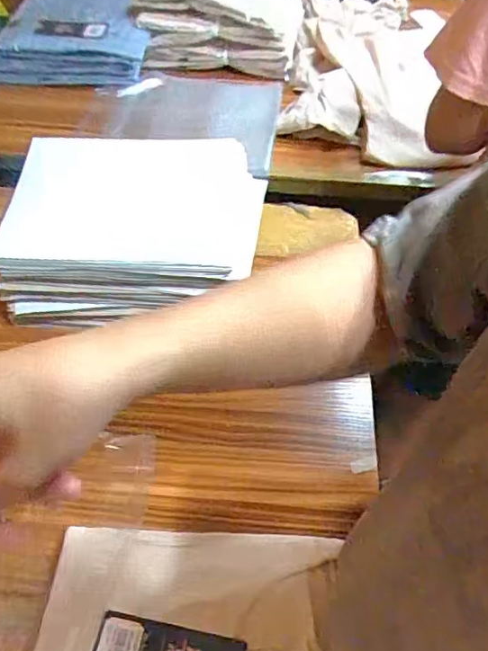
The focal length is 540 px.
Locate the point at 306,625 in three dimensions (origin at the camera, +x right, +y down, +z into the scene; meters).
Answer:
(0.051, 0.245, 0.444)

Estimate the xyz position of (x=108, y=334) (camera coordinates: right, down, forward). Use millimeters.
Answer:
(-74, 5, 292)

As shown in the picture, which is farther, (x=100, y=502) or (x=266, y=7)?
(x=266, y=7)

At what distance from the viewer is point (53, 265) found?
559mm

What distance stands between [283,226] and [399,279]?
1.369 ft

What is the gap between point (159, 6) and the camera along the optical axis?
89.1cm

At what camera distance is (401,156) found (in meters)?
0.84

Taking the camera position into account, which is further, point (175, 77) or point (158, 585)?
point (175, 77)

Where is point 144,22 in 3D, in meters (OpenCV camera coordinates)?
(-0.165, -0.501, 0.899)

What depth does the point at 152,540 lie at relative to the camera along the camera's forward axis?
47.9cm

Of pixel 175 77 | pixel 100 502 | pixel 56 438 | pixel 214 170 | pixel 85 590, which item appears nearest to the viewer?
pixel 56 438

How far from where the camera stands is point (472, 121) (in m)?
0.60

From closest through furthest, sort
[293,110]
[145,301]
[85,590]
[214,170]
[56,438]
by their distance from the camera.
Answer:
[56,438]
[85,590]
[145,301]
[214,170]
[293,110]

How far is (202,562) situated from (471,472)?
0.942 feet

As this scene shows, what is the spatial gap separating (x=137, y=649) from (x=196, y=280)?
34.1cm

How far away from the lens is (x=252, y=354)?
338 mm

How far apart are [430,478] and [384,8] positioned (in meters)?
1.08

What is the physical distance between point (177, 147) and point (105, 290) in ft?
0.68

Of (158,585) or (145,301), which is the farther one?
(145,301)

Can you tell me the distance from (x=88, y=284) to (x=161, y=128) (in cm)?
48.5

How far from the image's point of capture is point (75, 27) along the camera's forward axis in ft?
2.85

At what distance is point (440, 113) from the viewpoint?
60.3cm

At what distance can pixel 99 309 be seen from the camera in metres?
0.60
